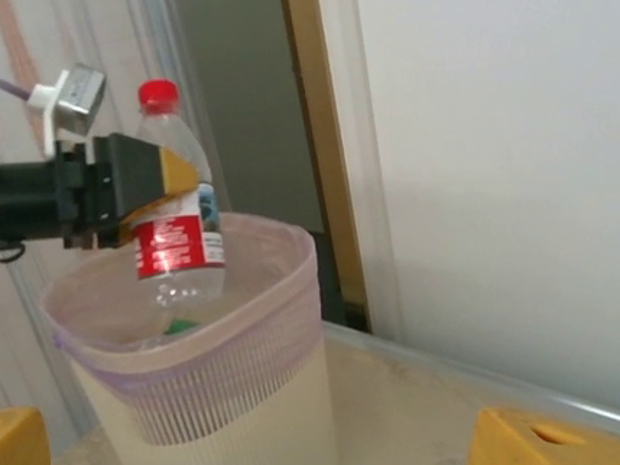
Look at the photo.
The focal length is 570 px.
The held bottle located at <175, 240> closer than 26in to the lens? (yes/no)
=> yes
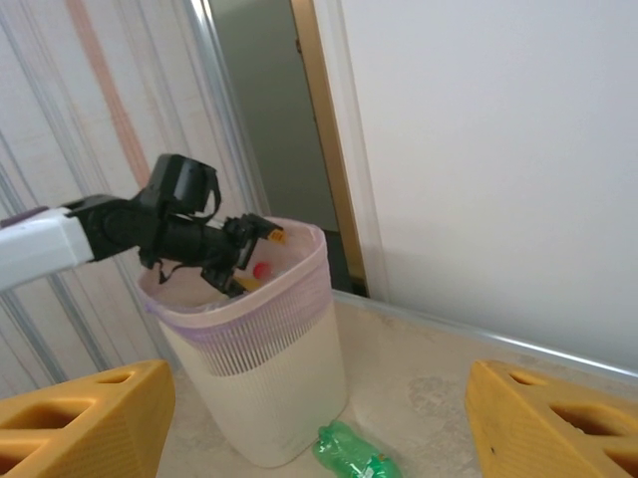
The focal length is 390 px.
The bin located at <268, 368> closer than 10in to the lens? (yes/no)
=> no
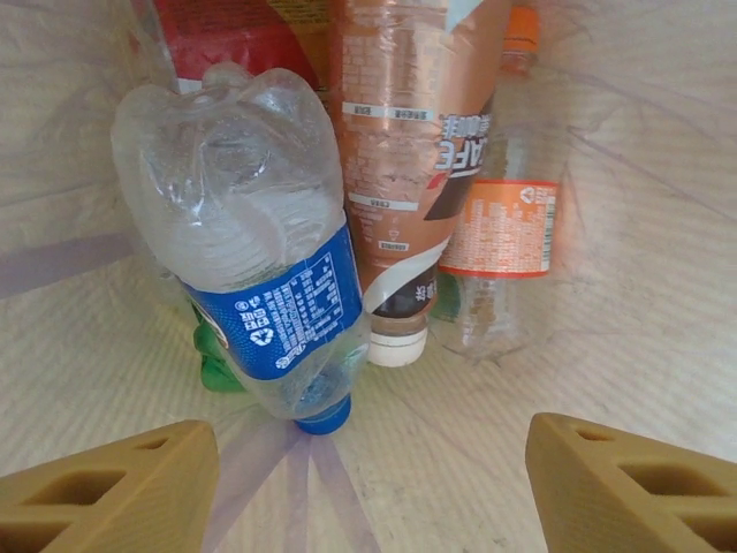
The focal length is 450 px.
The blue label located at <283, 320> closer than 8in to the lens? (yes/no)
=> yes
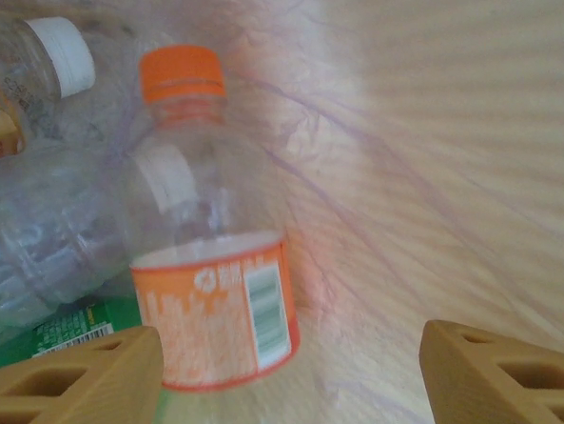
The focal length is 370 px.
Pixel <71, 106> closer than 10in to the lens? (yes/no)
=> yes
